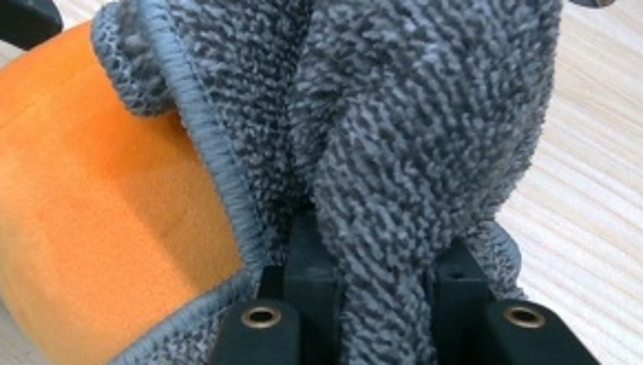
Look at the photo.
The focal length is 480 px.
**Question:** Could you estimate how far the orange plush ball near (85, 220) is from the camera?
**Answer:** approximately 9.8 cm

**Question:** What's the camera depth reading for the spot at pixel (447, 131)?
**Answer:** approximately 7.4 cm

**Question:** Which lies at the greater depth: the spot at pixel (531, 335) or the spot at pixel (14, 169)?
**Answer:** the spot at pixel (14, 169)

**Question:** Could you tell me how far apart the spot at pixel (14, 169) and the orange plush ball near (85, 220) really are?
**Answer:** approximately 1.8 cm

